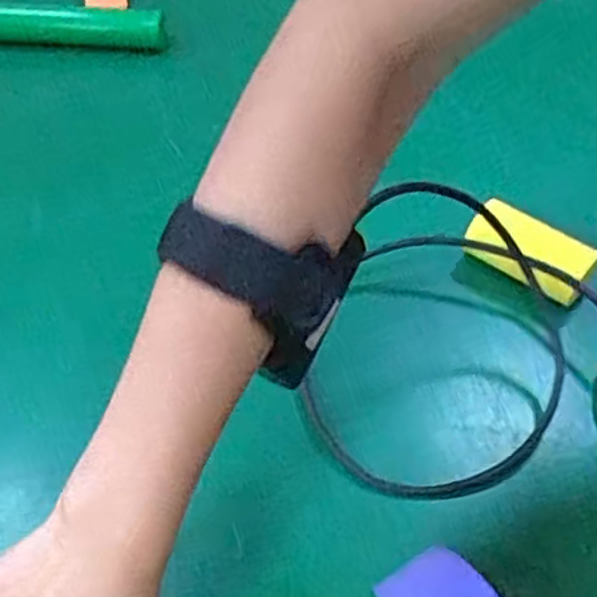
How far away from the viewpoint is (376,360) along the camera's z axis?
0.49 m

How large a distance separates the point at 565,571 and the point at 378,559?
0.09m

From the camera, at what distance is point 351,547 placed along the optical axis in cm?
40.9

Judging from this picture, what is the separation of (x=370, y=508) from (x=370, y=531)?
0.01 m

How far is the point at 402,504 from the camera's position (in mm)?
419

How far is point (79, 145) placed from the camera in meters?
0.72

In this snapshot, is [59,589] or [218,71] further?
[218,71]

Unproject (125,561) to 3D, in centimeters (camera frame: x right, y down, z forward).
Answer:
(-6.3, 9.7, 28.1)

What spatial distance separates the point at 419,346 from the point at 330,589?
161 mm

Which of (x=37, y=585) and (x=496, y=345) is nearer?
(x=37, y=585)

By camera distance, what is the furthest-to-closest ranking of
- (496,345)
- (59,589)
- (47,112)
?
(47,112)
(496,345)
(59,589)

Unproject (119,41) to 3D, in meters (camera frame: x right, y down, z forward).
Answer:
(-0.145, -0.205, 0.656)

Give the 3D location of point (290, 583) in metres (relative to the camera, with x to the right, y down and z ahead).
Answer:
(-0.004, 0.147, 0.400)

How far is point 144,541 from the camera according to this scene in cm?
28.2

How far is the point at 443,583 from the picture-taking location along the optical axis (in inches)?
14.97

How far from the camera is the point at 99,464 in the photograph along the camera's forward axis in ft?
0.94

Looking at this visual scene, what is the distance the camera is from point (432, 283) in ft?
1.67

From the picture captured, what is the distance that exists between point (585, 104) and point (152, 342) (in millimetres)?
442

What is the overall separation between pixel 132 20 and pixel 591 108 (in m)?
0.35

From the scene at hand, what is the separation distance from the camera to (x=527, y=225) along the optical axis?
0.48 meters

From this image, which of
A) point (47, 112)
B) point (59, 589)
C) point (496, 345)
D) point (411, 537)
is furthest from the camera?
point (47, 112)

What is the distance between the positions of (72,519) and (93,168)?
20.13 inches

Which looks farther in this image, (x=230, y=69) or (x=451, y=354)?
(x=230, y=69)
